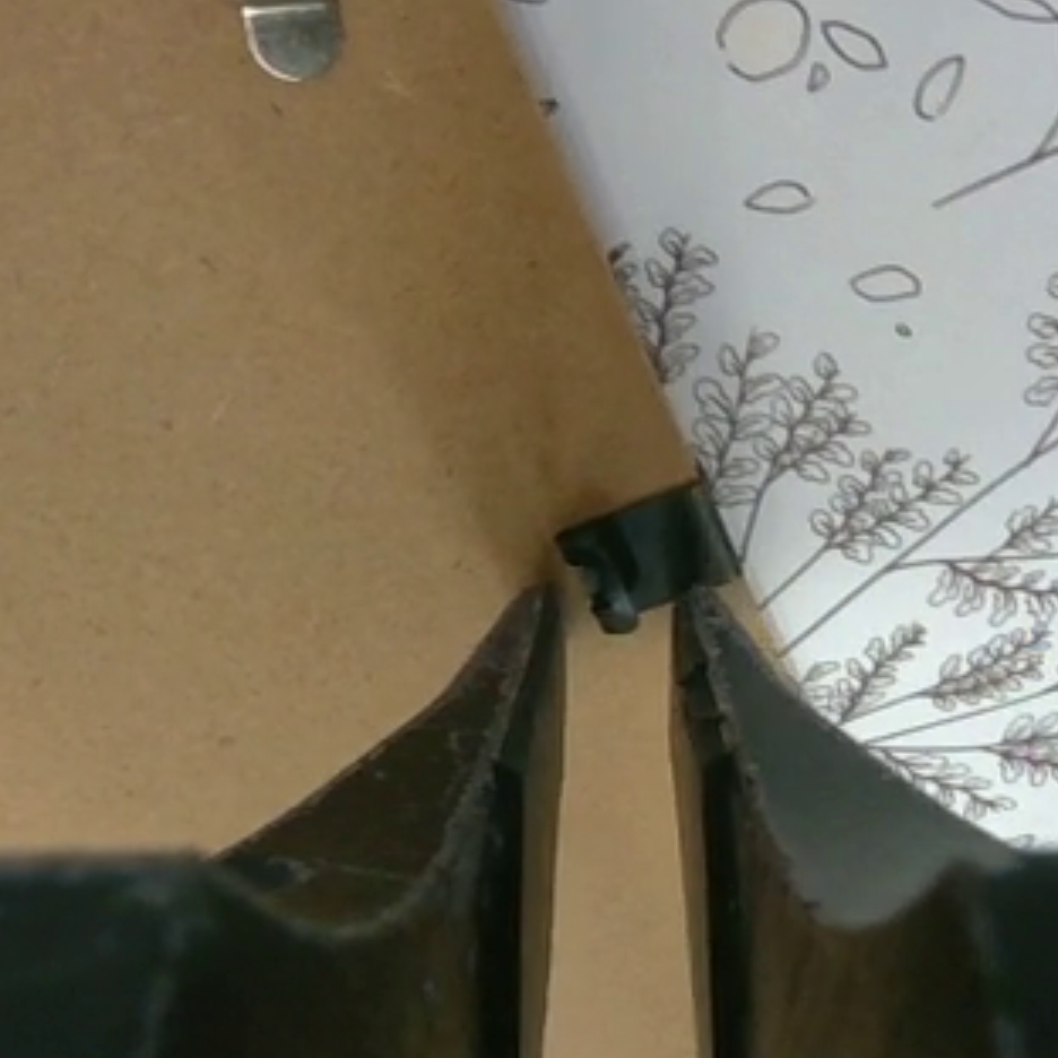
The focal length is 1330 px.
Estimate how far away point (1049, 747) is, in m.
0.178
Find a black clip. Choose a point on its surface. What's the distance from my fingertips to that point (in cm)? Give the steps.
Where the fingertips would meet: pixel (612, 616), depth: about 14.9 cm
Black clip: pixel (649, 554), depth: about 15.1 cm
Ahead = object depth - fingertip depth = 15.1 - 14.9 = 0.2 cm
Right of the fingertips: about 0.4 cm
Down from the fingertips: about -0.7 cm
Distance = sqrt(ahead^2 + right^2 + down^2) = sqrt(0.2^2 + 0.4^2 + (-0.7)^2) = 0.8 cm
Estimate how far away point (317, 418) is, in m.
0.141
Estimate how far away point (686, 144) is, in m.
0.126
